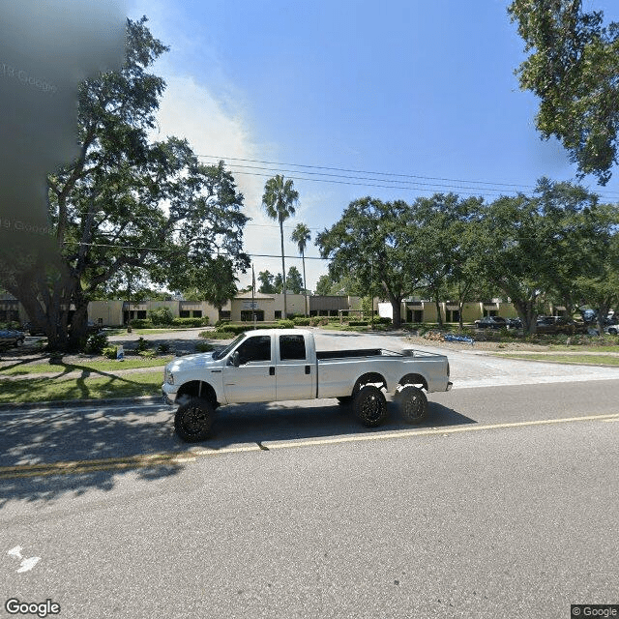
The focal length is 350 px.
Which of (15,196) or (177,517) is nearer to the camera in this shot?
(177,517)

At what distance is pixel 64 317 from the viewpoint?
22484mm

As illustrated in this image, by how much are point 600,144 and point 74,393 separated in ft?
57.4

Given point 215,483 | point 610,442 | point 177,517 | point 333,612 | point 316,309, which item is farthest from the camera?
point 316,309

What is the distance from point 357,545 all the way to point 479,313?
231 ft

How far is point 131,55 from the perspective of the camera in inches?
549

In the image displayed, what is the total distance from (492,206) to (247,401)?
2954 centimetres

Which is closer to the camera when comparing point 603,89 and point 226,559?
point 226,559

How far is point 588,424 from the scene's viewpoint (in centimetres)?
719

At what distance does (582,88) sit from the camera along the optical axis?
10.9 metres

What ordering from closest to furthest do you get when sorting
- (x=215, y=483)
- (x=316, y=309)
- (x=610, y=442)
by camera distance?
(x=215, y=483) < (x=610, y=442) < (x=316, y=309)

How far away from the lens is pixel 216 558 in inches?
129

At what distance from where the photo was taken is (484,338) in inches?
1128

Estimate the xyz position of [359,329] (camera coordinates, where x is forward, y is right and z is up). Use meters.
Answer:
(42.47, 6.06, -2.41)

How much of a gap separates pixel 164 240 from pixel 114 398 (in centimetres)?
1944

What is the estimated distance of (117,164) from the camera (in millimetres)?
16578

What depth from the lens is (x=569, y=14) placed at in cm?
968

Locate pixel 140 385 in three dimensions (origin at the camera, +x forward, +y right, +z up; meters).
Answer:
(10.84, -5.24, -2.36)

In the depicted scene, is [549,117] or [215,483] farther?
[549,117]

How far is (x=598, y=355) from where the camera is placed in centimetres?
1803

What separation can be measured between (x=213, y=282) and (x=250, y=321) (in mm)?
24226

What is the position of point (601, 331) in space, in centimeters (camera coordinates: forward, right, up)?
(3209, 2682, -200)

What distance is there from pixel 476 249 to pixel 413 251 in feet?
18.6
